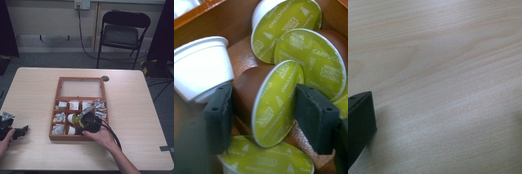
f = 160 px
Guess how far the surface at (262, 19) is from the lens. Measure in millimeters.
101
Is the surface at (326, 31) nearer than 200 millimetres to the camera or not?
Yes.
Please tell me the depth of the surface at (204, 64) as seen from the camera. Measure in millimeters.
93
How far away from the viewer does the surface at (306, 26) sit (millimeters)?
114
Tell me the distance from the viewpoint to the surface at (217, 84). Measure in millimeters.
96
Where along the depth axis is the surface at (219, 82), counting from the camera (millimeters)?
97
How far off is the surface at (204, 64) from the surface at (326, 31) (millimeters)?
78
Tell me how far into the scene the surface at (178, 112) sits, measured from the camera. Measure in millimeters.
100
